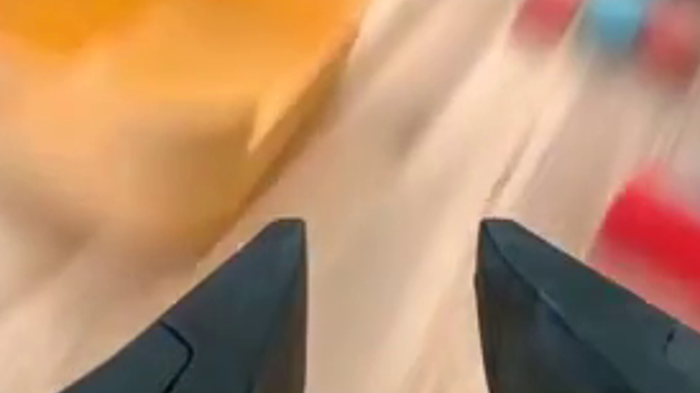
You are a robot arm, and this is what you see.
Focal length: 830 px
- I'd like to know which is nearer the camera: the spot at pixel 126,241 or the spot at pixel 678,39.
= spot at pixel 126,241
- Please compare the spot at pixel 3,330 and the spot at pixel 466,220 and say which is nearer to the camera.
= spot at pixel 3,330
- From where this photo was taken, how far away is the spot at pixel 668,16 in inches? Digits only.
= 20.7
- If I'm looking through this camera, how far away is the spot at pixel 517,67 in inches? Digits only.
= 19.0
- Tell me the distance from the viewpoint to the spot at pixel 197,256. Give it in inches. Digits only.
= 13.3
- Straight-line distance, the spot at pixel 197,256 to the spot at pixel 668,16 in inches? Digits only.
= 13.9
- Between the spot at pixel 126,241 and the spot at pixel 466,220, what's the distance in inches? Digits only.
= 5.8
